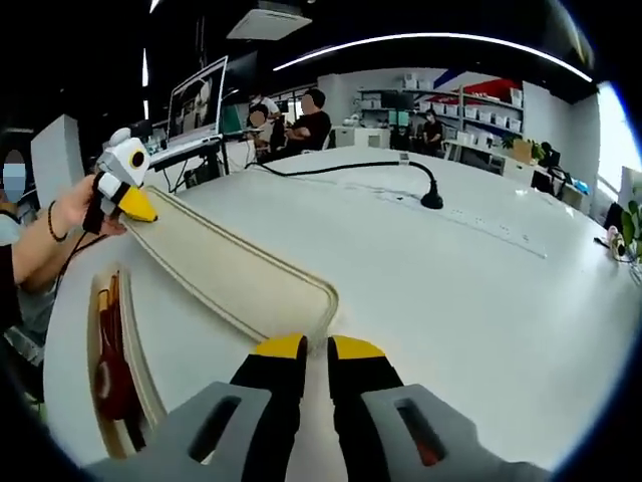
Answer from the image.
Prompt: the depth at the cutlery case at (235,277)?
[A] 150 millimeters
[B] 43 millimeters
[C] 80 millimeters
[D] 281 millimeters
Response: A

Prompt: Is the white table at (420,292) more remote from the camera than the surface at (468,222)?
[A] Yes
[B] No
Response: B

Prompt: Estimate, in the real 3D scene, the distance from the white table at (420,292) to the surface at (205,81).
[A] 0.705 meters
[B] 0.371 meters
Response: A

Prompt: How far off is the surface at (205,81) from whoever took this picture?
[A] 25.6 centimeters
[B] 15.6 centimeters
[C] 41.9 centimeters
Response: C

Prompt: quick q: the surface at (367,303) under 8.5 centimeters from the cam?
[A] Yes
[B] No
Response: B

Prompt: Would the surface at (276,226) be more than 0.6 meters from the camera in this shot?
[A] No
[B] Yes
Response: A

